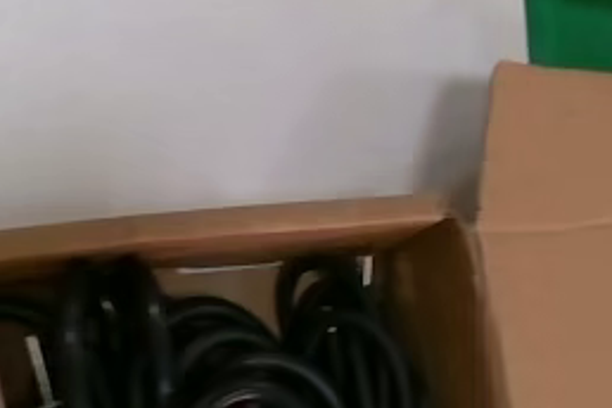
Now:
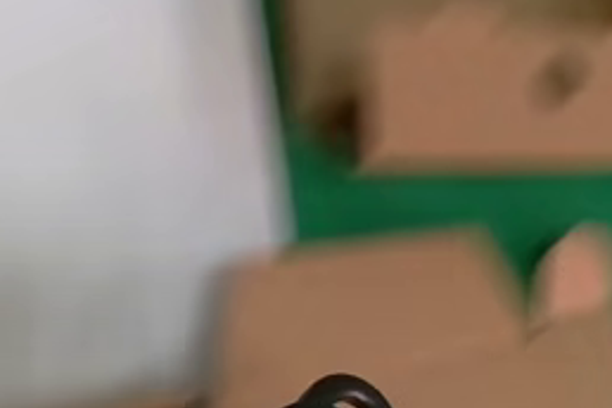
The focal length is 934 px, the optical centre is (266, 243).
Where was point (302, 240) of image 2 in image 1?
[542, 70]
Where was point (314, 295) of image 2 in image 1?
[575, 119]
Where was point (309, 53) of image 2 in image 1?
out of view
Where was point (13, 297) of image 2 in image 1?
[225, 88]
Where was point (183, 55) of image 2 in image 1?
out of view
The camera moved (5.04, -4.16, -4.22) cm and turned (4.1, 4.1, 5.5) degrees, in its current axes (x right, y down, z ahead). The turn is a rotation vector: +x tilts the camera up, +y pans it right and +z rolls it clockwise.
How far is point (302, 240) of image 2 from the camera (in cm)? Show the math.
Same point in image 1: (542, 70)
Lens distortion: small
Corrected for the turn = (542, 70) rotated by (-4.1, -4.1, -5.5) degrees = (454, 119)
Parallax in x = 454 - 302 = 152 px
Pixels from centre = 454 - 266 = 188 px
Depth = (focal length * move right - pixels from centre * move ahead) / parallax = (934 * 5.04 - 188 * (-4.22)) / 152 = (4707.36 - (-793.36)) / 152 = 5500.72 / 152 = 36.2 cm
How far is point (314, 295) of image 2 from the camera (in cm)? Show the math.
Same point in image 1: (575, 119)
Lens distortion: small
Corrected for the turn = (575, 119) rotated by (-4.1, -4.1, -5.5) degrees = (491, 163)
Parallax in x = 491 - 314 = 177 px
Pixels from centre = 491 - 266 = 225 px
Depth = (focal length * move right - pixels from centre * move ahead) / parallax = (934 * 5.04 - 225 * (-4.22)) / 177 = (4707.36 - (-949.5)) / 177 = 5656.86 / 177 = 32.0 cm
